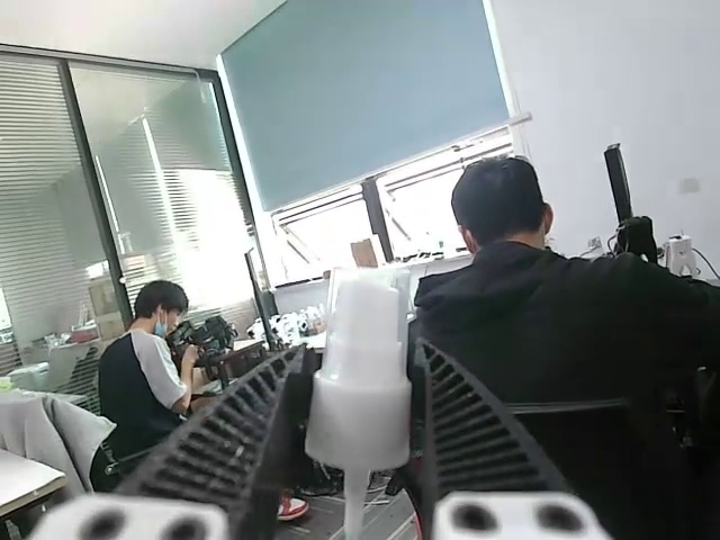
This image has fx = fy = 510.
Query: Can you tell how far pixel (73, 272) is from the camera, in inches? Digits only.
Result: 111.6
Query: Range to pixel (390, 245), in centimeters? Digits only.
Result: 285.3
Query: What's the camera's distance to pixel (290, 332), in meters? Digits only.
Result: 2.508
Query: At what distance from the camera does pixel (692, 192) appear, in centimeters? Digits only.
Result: 187.1
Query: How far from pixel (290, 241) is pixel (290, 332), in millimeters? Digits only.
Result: 972
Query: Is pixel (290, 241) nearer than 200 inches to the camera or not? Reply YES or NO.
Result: YES
